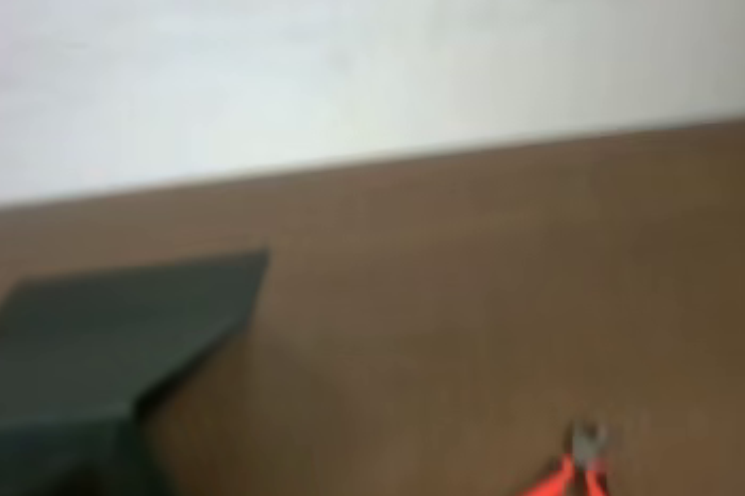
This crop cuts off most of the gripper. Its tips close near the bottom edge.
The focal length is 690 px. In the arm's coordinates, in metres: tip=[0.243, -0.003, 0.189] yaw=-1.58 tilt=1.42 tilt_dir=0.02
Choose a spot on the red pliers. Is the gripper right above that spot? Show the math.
Red pliers: pixel (582, 463)
Spot straight below the gripper: below the picture
Offset right in the picture ≈ 0.043 m
Offset up in the picture ≈ 0.160 m
Picture right, in the arm's axes = (cos(yaw), sin(yaw)) = (cos(-1.58), sin(-1.58)) = (-0.009, -1.000)
Picture up, in the arm's axes = (-sin(yaw), cos(yaw)) = (1.000, -0.009)
Move = offset right × picture right + offset up × picture up = 0.043 × (-0.009, -1.000) + 0.160 × (1.000, -0.009) = (0.160, -0.044) m
New position = tip + move = (0.243, -0.003) + (0.160, -0.044) = (0.403, -0.047) m
Distance to move = √(0.160² + (-0.044)²) = 0.166 m
Lined up (within 0.02 m)? 0.166 ≥ 0.02, so no
